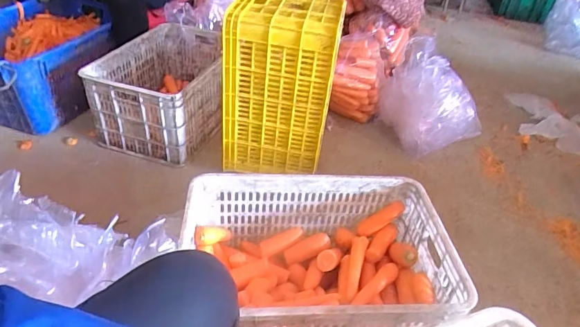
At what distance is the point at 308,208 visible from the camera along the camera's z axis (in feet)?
3.253

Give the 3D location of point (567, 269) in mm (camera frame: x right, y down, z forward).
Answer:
(801, 307, 1200)

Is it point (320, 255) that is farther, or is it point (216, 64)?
point (216, 64)

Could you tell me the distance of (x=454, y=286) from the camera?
2.546 feet

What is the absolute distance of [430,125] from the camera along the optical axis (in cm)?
145.3

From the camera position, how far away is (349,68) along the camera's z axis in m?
1.478

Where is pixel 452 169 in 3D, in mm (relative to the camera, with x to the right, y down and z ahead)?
(581, 21, 1483)

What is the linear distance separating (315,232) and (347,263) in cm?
13.0

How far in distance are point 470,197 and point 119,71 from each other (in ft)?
4.217

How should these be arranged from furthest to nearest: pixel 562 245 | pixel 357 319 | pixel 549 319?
pixel 562 245 → pixel 549 319 → pixel 357 319

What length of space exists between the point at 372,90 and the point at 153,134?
2.605 ft

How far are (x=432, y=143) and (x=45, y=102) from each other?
1326mm

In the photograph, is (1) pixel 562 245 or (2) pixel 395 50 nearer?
(1) pixel 562 245

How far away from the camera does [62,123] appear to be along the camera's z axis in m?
1.519

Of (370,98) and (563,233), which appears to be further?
(370,98)

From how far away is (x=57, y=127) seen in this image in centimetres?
150.1

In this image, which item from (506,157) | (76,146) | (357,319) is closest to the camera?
(357,319)

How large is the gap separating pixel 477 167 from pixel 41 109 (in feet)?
4.969

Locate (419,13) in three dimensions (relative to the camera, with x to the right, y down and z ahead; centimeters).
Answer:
(55.2, -63.7, 176.7)

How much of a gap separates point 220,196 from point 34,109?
0.843 meters

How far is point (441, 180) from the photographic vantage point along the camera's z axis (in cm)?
147.2

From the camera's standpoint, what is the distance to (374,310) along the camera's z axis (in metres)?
0.679

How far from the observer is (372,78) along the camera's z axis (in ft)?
4.911
